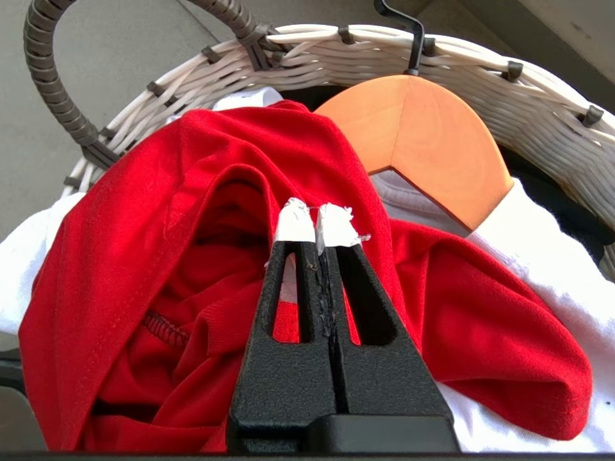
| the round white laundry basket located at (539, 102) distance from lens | 20.5cm |
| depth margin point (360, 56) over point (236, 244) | 5.6cm |
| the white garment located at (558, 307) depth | 18.4cm |
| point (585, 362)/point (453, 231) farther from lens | Point (453, 231) |
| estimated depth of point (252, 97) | 24.4cm |
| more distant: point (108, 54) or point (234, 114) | Point (108, 54) |
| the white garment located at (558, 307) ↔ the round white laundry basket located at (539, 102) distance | 9.6cm |
